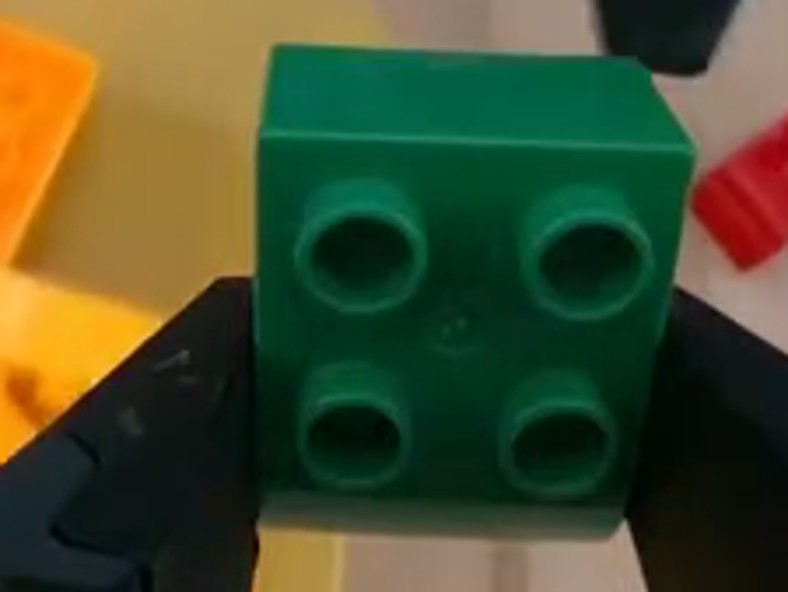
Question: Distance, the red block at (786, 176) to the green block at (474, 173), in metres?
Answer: 0.29m

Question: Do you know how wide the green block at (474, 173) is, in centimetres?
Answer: 3cm

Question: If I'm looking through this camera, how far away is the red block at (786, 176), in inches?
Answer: 13in

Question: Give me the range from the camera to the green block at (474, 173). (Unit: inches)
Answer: 3in

